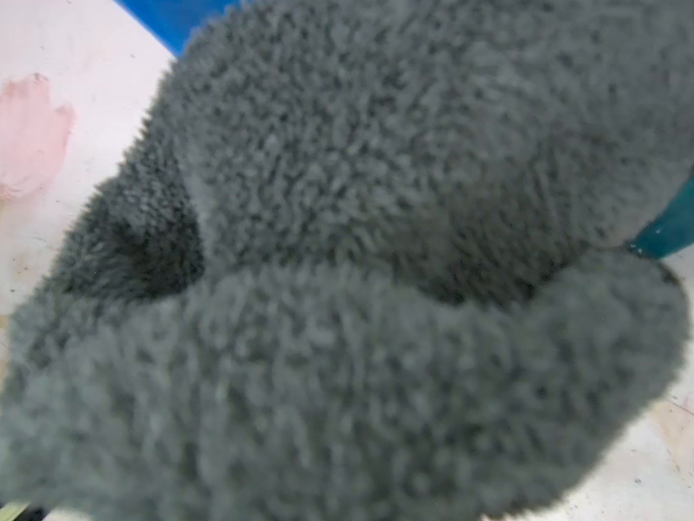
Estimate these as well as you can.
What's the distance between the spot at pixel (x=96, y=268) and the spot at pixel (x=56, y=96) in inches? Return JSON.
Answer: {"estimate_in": 15.6}
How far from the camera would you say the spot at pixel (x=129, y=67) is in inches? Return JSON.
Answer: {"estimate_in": 13.5}
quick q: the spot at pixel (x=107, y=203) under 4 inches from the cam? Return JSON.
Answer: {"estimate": true}
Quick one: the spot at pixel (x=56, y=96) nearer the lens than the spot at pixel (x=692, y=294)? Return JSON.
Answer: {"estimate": false}
